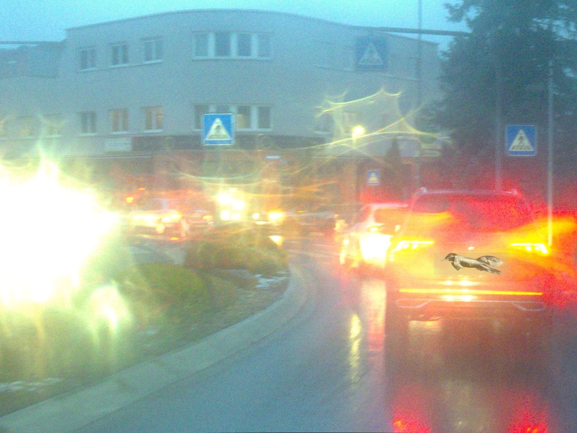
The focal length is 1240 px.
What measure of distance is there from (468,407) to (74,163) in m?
59.6

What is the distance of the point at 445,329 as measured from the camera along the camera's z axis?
40.6 feet

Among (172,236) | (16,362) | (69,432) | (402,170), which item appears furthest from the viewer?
(402,170)

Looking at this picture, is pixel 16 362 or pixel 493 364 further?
pixel 493 364

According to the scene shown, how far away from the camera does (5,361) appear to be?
9.21 m

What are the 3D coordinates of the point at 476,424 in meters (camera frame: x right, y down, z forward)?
(1.89, 2.07, 12.38)

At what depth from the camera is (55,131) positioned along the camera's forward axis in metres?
71.2

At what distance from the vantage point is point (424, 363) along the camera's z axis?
12.3m

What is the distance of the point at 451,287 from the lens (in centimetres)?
1240

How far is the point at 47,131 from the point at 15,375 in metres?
63.7

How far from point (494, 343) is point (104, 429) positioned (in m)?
5.23

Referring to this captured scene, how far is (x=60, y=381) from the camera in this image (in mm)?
9131

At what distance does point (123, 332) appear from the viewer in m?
10.4

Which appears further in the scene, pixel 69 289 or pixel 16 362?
pixel 69 289

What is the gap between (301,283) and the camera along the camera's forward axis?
20.5 meters

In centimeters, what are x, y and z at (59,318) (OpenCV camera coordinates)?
(-203, 90, 1097)

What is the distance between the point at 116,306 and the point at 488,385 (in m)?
3.75

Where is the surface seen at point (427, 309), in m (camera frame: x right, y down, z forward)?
(1.40, 0.92, 12.42)

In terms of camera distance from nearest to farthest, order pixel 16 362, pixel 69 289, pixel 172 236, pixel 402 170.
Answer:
1. pixel 16 362
2. pixel 69 289
3. pixel 172 236
4. pixel 402 170

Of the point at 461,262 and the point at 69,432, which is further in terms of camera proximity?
the point at 461,262

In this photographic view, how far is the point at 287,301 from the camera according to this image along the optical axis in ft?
53.8

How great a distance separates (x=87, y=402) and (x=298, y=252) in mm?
16027

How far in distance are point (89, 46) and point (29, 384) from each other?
6099cm
